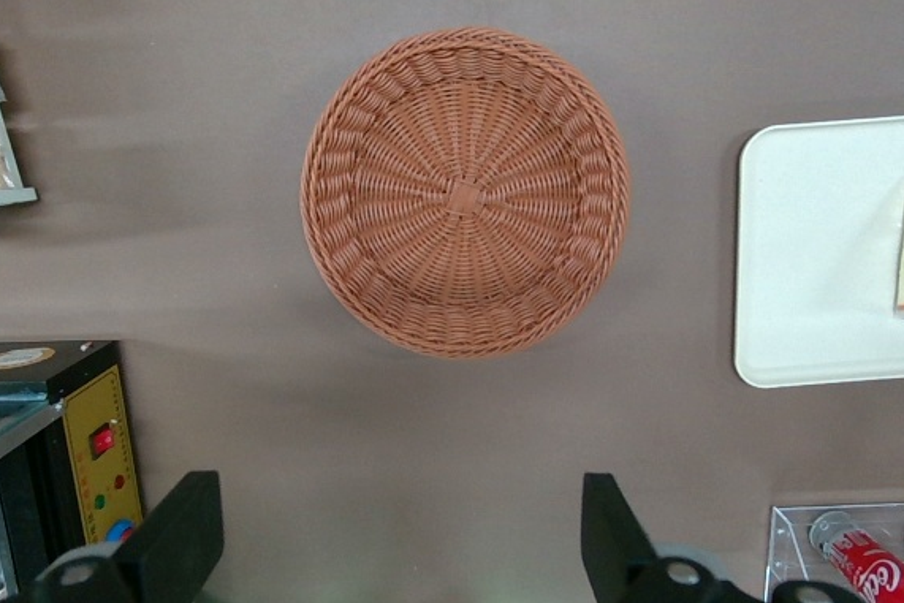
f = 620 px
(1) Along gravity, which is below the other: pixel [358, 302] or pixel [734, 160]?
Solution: It's pixel [734, 160].
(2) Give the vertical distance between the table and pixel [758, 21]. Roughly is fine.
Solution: Its height is 0.00 m.
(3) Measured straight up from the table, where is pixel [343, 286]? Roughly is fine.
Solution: It's 0.05 m up.
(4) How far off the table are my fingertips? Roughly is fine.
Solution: The drop is 0.46 m.
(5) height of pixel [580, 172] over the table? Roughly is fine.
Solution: It's 0.02 m up.
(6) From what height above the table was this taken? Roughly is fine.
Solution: The camera is at 0.61 m.
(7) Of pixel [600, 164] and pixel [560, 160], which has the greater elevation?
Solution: It's pixel [600, 164].
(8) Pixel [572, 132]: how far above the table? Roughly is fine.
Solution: It's 0.03 m up.
